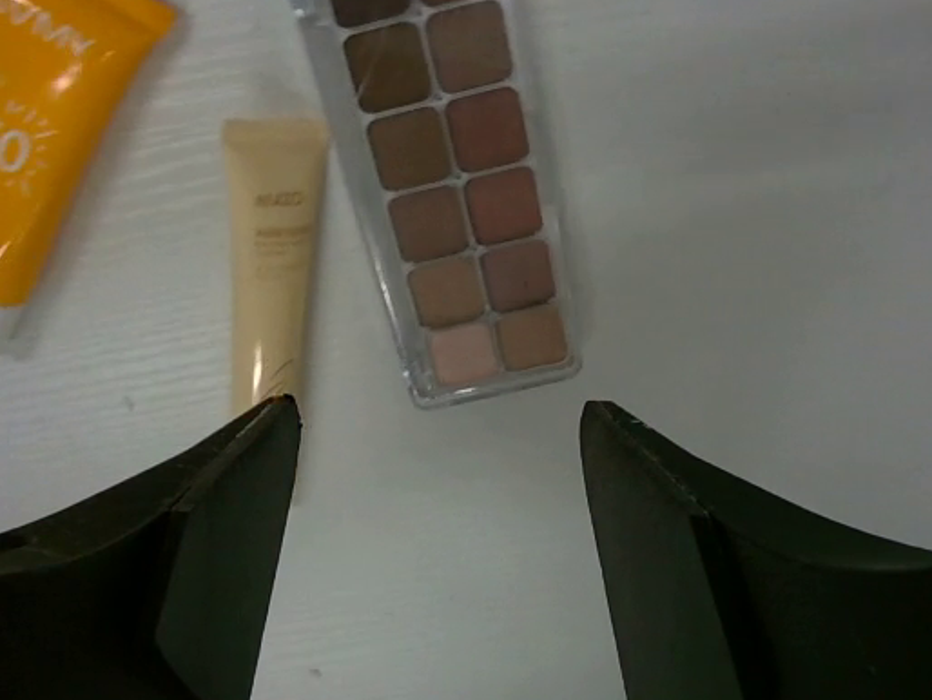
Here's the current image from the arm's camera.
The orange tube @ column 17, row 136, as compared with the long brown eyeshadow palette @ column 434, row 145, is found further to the left in the image.
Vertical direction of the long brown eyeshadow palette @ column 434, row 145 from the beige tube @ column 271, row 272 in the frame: up
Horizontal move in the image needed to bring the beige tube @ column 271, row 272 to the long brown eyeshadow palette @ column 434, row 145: right.
